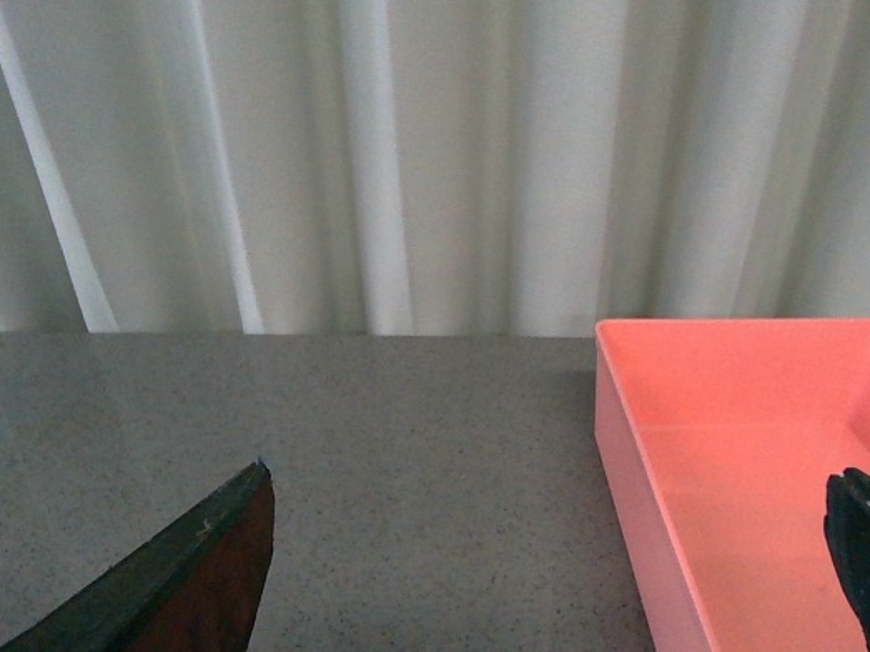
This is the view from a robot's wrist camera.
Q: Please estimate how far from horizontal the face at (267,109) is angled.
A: 87°
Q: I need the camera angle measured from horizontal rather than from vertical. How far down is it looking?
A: 30°
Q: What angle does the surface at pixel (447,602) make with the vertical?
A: 90°
